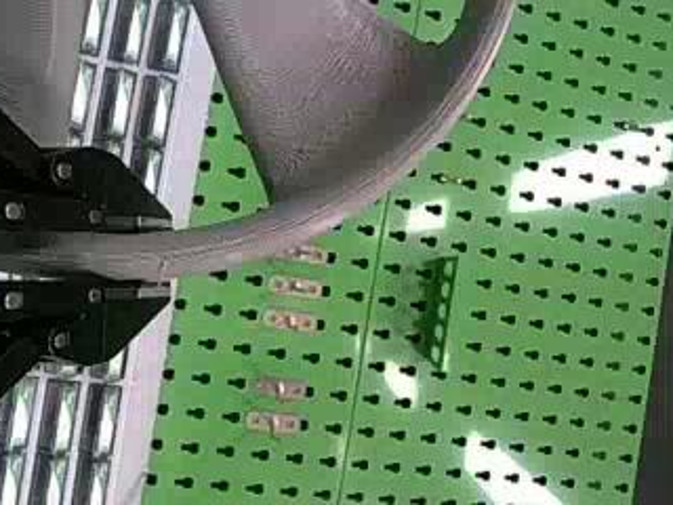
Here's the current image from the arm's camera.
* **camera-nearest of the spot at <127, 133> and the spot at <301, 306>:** the spot at <127, 133>
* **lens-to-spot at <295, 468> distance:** 66 centimeters
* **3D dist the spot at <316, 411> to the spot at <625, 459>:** 53 centimeters
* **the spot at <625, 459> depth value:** 73 centimeters
